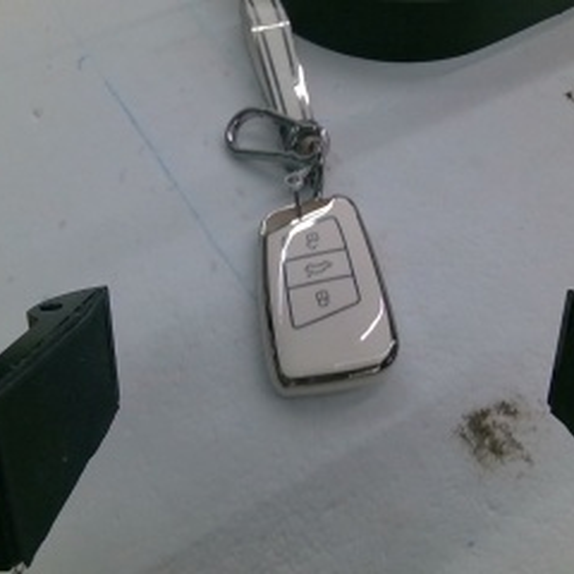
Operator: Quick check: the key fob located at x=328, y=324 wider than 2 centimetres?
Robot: Yes
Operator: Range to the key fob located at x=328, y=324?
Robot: 16.3 centimetres
